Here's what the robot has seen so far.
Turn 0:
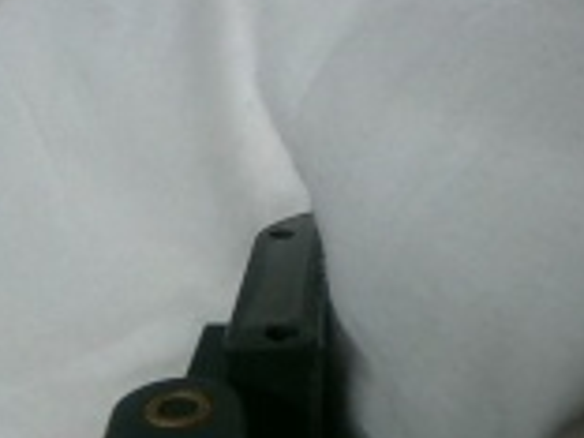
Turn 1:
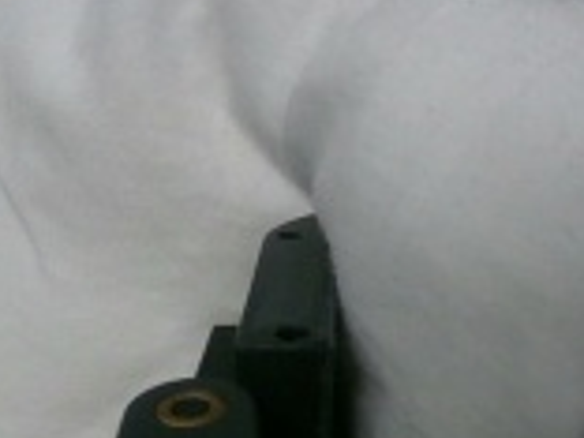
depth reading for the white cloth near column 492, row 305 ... 7 centimetres
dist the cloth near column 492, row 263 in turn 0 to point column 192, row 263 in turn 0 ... 5 centimetres
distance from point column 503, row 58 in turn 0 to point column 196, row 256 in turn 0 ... 5 centimetres
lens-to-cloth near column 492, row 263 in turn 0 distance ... 7 centimetres
